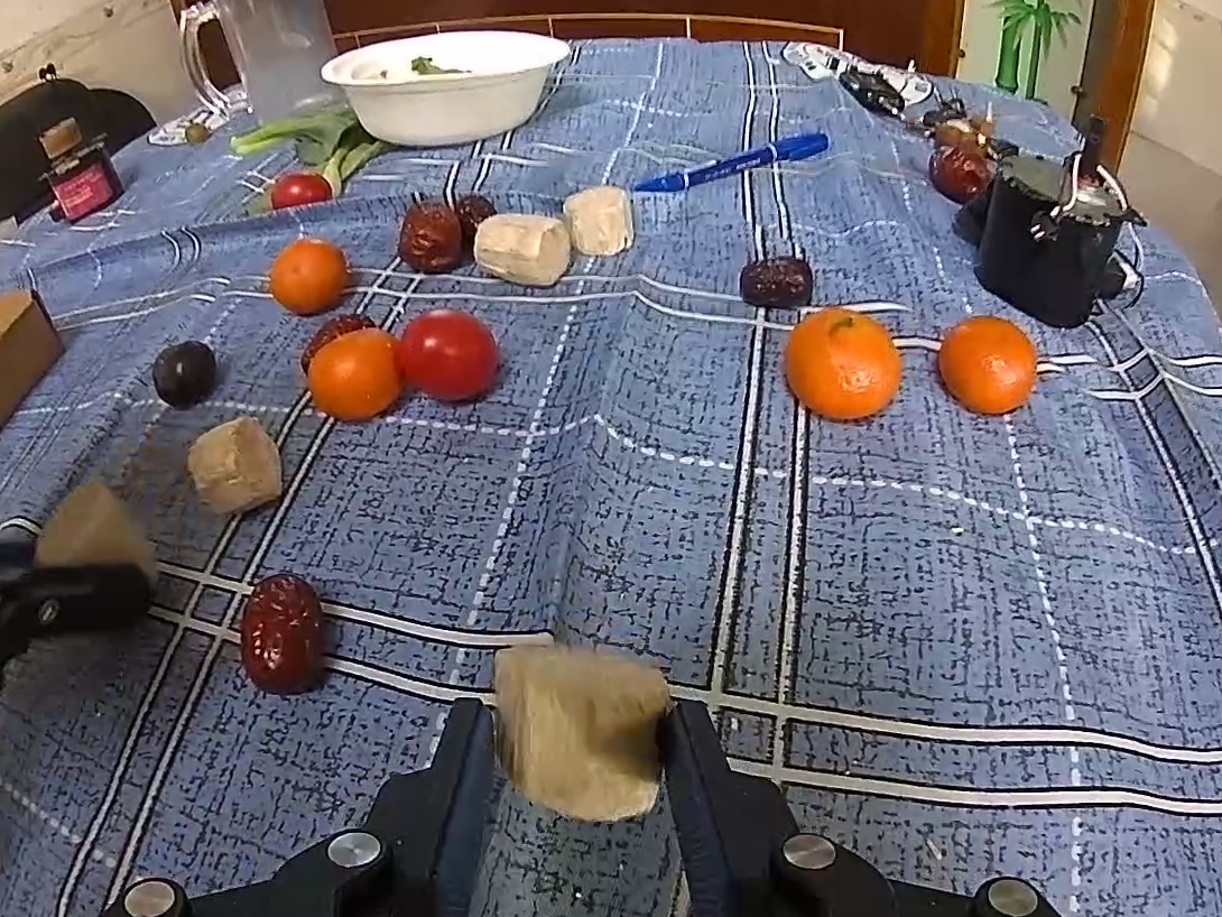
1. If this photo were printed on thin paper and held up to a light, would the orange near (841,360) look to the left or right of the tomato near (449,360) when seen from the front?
right
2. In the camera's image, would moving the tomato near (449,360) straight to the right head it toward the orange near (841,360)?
yes
